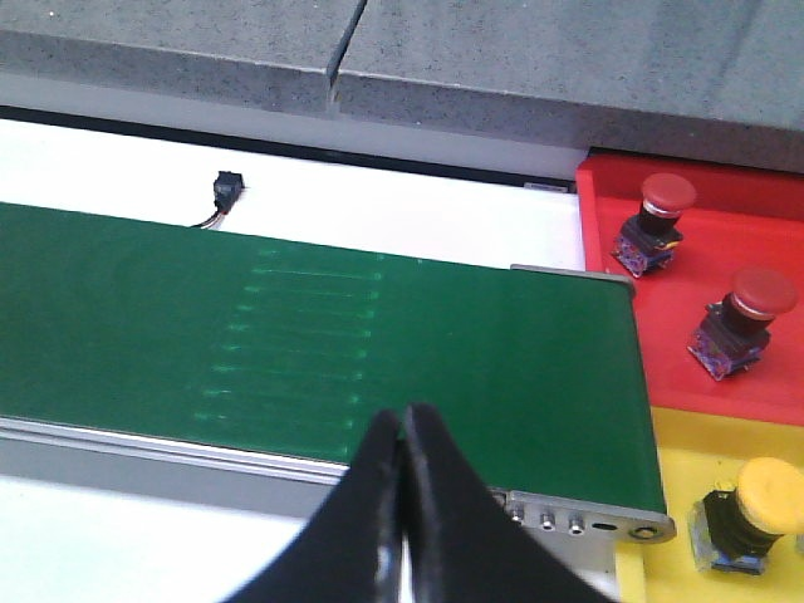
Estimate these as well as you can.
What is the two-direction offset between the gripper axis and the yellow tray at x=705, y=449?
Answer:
186mm to the right and 160mm down.
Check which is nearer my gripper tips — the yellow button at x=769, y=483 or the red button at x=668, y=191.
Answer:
The yellow button.
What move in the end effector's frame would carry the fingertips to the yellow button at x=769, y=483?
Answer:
174mm to the right, 123mm down and 151mm forward.
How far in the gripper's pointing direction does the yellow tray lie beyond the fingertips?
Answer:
232mm.
